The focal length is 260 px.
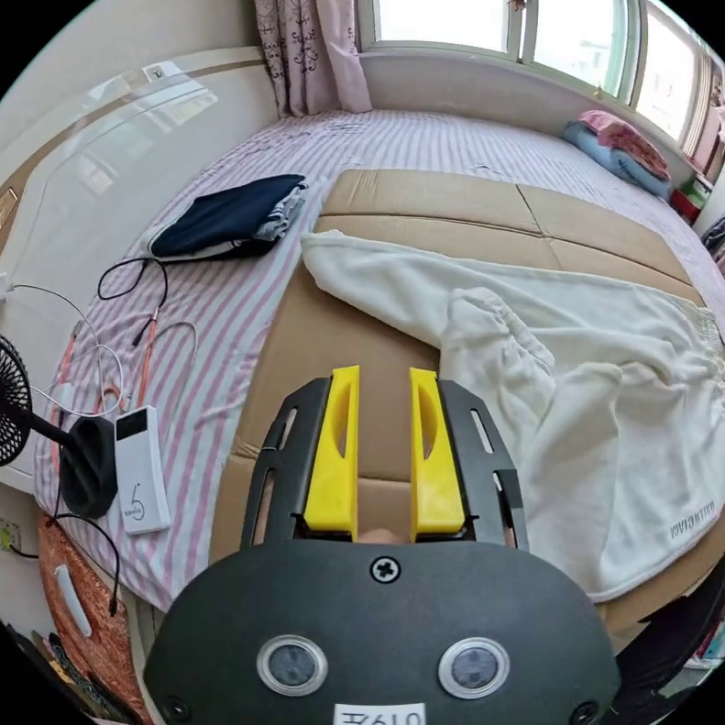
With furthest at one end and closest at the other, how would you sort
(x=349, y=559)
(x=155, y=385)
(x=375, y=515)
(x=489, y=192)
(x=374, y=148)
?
(x=374, y=148) → (x=489, y=192) → (x=155, y=385) → (x=375, y=515) → (x=349, y=559)

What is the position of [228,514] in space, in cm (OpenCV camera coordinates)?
(-15.7, 17.3, 24.4)

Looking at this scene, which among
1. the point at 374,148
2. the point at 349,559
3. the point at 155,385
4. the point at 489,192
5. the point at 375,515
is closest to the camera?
the point at 349,559

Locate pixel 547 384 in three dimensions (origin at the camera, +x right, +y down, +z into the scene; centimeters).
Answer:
(22.1, 2.5, 26.0)

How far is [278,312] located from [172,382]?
0.684 feet

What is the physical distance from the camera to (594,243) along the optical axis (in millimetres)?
427

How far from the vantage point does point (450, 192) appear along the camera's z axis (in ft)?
1.718

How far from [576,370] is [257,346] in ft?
1.453

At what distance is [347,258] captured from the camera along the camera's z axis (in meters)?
0.373

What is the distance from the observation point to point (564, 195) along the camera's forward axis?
1.723 ft

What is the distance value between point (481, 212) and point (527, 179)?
1.335ft

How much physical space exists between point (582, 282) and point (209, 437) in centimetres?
68.6

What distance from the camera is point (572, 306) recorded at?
0.344m

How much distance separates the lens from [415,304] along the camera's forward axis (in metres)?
0.334

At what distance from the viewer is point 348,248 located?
38.9cm

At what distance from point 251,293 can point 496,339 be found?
15.55 inches

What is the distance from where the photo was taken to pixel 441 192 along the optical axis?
0.526 metres

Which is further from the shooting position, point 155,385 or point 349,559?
point 155,385

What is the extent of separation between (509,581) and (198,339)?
471 millimetres

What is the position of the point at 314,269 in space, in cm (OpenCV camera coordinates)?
(-7.4, -14.4, 38.0)

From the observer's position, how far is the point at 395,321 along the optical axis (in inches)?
13.07

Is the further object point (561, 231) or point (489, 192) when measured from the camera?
point (489, 192)
